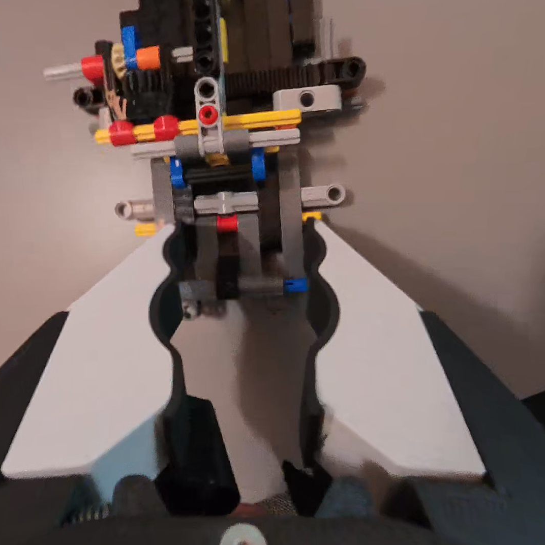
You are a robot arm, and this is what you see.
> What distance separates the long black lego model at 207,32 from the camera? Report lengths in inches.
5.1 inches.
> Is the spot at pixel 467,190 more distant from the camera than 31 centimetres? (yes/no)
No.
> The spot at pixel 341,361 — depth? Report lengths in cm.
8.1 centimetres.
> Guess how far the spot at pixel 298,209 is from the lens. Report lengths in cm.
14.8 centimetres.
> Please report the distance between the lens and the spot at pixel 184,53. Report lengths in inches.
5.4 inches.
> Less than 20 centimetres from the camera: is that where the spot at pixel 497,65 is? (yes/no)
Yes.
